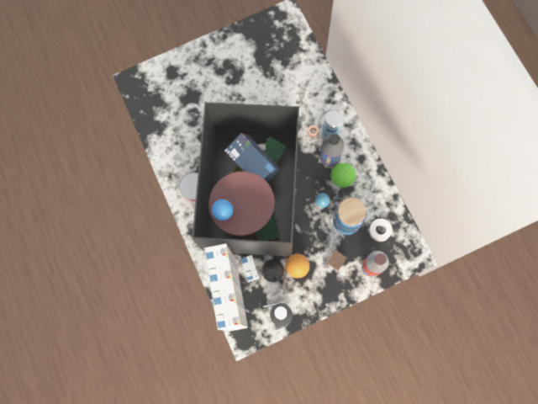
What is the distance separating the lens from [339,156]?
1660 millimetres

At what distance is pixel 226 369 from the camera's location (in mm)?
2481

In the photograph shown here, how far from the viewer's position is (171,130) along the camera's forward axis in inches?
70.05

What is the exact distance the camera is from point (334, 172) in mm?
1670

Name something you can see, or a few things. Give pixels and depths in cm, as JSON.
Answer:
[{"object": "ball", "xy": [222, 209], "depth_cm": 150.3}]

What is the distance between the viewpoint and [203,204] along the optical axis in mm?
1612

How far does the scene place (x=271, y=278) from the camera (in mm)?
1605

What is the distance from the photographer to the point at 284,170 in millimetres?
1734

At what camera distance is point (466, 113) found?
1.451 metres

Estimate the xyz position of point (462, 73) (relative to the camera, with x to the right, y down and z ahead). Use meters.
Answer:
(0.471, -0.311, 1.383)

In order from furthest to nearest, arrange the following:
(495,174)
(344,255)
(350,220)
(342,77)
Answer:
1. (342,77)
2. (344,255)
3. (350,220)
4. (495,174)

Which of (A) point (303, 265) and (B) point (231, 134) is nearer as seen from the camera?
(A) point (303, 265)

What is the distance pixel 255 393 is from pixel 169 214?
2.919 feet

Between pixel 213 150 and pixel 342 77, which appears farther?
pixel 342 77

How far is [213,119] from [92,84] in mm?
1394

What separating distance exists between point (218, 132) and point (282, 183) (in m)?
0.257

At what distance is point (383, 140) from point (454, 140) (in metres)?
0.600

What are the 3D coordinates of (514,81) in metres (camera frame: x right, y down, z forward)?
(0.513, -0.253, 1.193)
